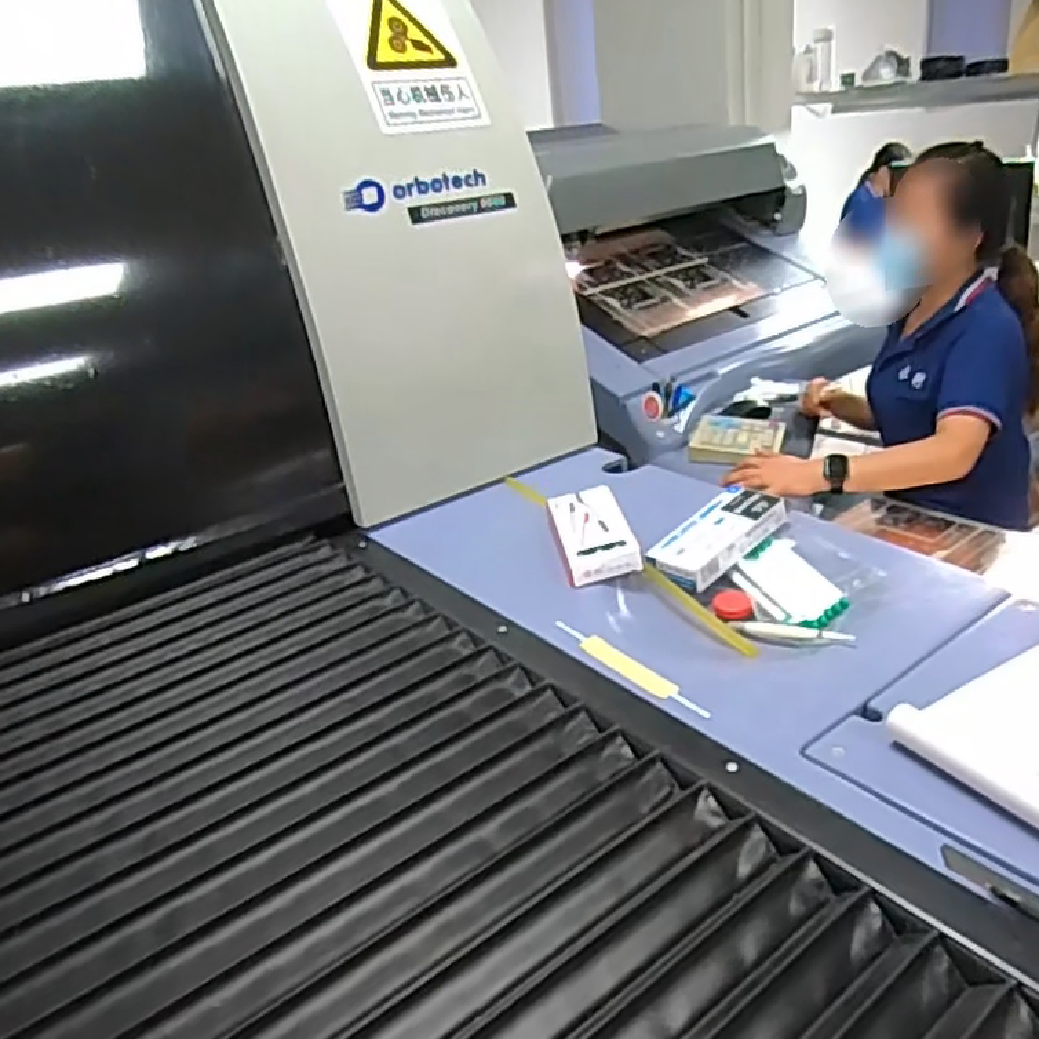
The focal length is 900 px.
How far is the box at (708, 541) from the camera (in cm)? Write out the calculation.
Opposite edges: (668, 577), (770, 495)
Physical size ~ 13.5 cm
Size in the image = sqrt((770 - 668)**2 + (577 - 495)**2) = 131 px
Distance = focal length * physical size / size in the image = 900 * 13.5 / 131 = 92.7 cm
